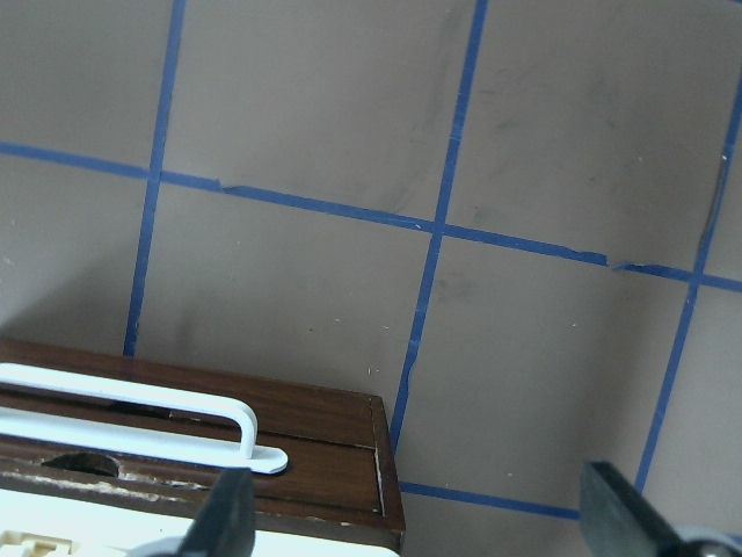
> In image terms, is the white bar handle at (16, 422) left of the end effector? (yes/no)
Yes
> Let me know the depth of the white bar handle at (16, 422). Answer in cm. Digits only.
30.5
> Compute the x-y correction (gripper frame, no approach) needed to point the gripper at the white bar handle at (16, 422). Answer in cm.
21.7 left, then 3.8 down
